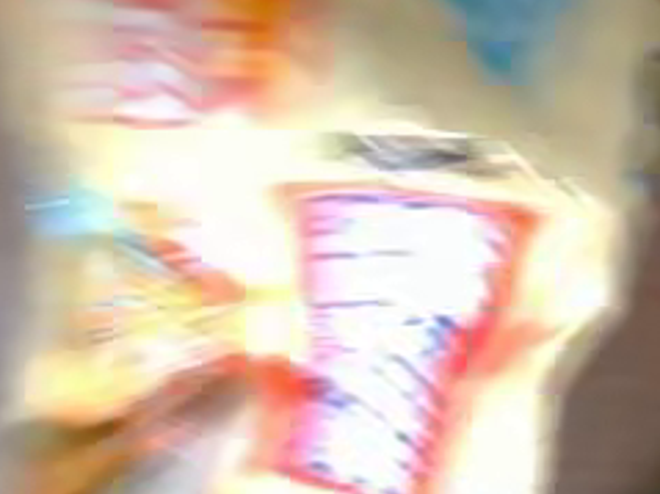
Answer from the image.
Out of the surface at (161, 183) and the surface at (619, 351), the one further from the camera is the surface at (619, 351).
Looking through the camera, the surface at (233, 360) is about 0.164 m away.
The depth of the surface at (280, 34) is 0.158 m.
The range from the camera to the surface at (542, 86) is 0.169 m.
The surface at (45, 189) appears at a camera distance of 0.180 m.
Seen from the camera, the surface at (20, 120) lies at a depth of 0.177 m.
